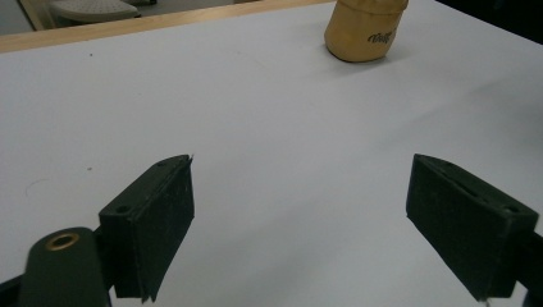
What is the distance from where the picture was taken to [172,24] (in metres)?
0.415

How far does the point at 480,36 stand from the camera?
432 mm

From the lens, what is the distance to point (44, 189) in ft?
0.625

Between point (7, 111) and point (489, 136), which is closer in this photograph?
point (7, 111)

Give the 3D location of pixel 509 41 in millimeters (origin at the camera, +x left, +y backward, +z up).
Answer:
(-368, -429, 174)

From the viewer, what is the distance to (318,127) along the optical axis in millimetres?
256

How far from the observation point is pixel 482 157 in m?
0.245

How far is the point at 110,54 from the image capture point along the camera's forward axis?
0.311 meters

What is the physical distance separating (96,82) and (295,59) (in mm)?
216

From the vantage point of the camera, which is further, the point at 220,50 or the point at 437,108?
the point at 220,50

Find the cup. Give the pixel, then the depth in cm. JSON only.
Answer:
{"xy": [363, 31], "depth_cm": 31.1}

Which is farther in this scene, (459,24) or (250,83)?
(459,24)

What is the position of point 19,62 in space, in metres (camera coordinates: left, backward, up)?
(0.262, -0.287, 0.096)

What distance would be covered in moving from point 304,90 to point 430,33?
10.77 inches

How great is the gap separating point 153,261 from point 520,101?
0.405 metres

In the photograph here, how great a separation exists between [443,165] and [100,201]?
0.200m

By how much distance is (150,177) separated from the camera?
0.080 metres

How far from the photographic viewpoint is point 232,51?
1.106 ft
